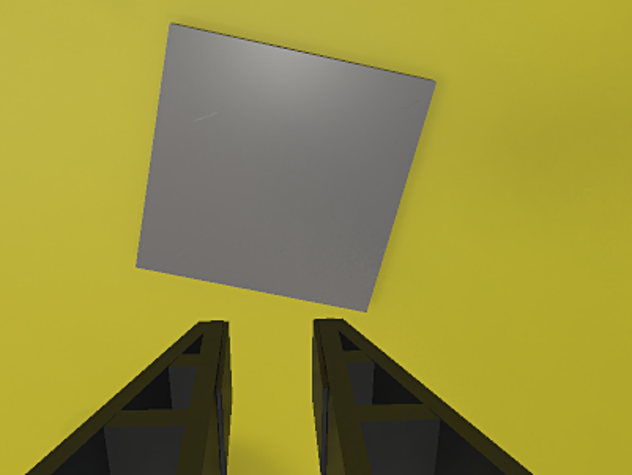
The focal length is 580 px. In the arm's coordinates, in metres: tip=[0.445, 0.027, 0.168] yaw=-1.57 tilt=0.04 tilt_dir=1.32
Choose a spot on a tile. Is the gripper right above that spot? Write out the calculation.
Tile: at (276, 168)
Going straight down, the gripper lands at: (279, 189)
Offset right in the image: about -0.001 m
Offset up in the image: about 0.008 m
Image right, in the arm's axes = (cos(yaw), sin(yaw)) = (cos(-1.57), sin(-1.57)) = (0.001, -1.000)
Image up, in the arm's axes = (-sin(yaw), cos(yaw)) = (1.000, 0.001)
Move = offset right * image right + offset up * image up = -0.001 * (0.001, -1.000) + 0.008 * (1.000, 0.001) = (0.008, 0.001) m
Goal = tip + move = (0.445, 0.027) + (0.008, 0.001) = (0.453, 0.028) m
Distance to move = sqrt(0.008^2 + 0.001^2) = 0.008 m
Lined up (within 0.02 m)? 0.008 < 0.02, so yes
